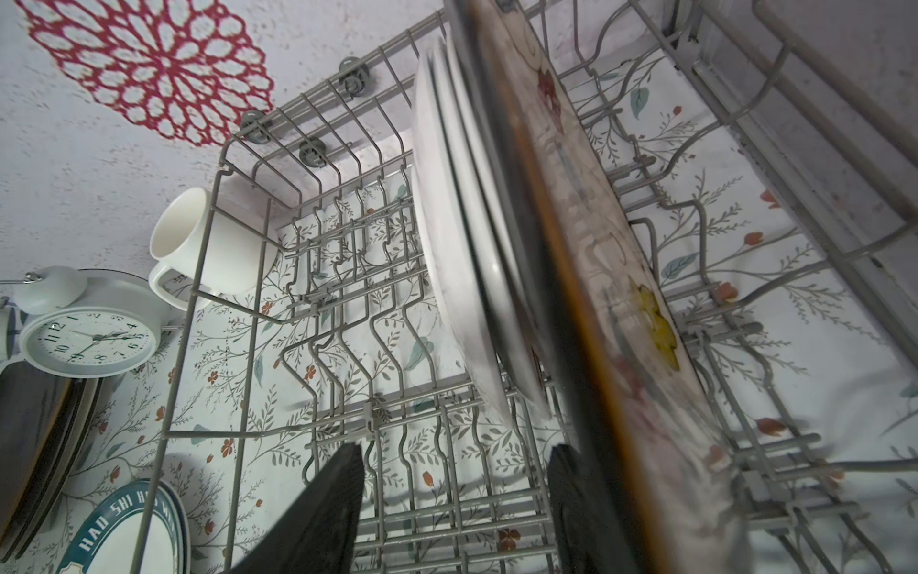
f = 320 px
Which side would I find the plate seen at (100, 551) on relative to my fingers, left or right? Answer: left
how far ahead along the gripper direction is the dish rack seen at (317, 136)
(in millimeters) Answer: 333
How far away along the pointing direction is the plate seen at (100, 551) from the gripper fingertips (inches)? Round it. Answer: 4
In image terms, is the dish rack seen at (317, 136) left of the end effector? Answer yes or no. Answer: Yes
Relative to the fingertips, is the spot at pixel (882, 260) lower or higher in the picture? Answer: Higher
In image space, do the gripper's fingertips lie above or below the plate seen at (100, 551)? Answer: Above
